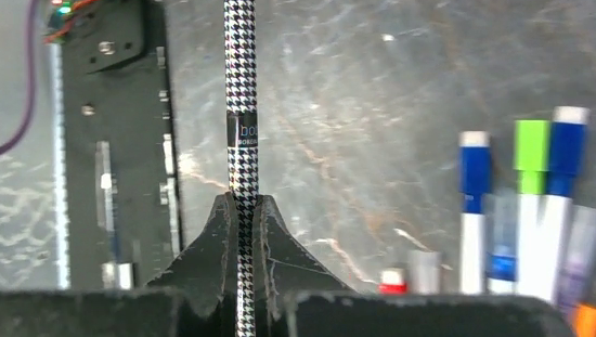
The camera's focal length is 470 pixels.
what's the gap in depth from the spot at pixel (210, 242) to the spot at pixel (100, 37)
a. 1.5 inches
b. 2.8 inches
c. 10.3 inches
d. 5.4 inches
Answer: c
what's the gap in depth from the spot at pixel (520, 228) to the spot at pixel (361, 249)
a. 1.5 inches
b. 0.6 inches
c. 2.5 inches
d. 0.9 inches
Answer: a
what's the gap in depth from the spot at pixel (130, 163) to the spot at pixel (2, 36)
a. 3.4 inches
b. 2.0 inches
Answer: a
